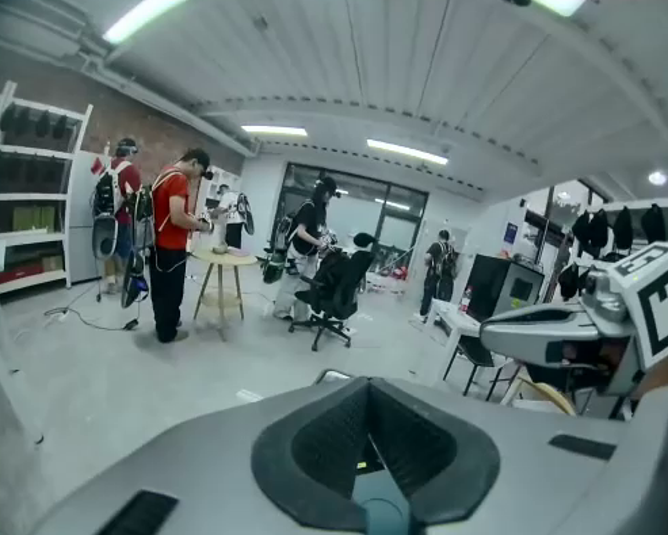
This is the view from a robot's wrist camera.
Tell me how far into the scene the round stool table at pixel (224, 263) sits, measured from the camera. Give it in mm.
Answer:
About 1540 mm
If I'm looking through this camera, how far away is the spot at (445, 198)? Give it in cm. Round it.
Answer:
About 396 cm
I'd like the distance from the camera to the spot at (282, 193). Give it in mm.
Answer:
About 4778 mm
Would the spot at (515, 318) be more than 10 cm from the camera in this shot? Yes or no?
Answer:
Yes
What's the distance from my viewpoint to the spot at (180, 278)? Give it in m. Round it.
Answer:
About 1.37 m
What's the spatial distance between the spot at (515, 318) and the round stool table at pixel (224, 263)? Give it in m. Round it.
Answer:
About 1.74 m
